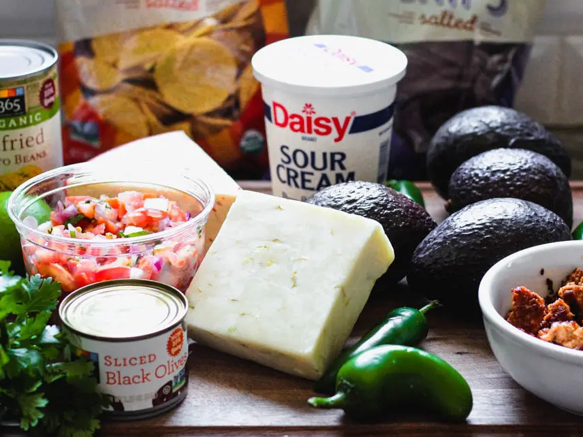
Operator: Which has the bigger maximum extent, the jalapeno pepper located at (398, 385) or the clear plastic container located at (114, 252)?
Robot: clear plastic container
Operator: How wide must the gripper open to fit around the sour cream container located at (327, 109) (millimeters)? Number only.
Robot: 111
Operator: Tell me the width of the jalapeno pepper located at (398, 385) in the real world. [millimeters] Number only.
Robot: 34
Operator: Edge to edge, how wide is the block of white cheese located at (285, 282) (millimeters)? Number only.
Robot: 110
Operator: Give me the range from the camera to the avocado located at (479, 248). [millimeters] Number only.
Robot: 777
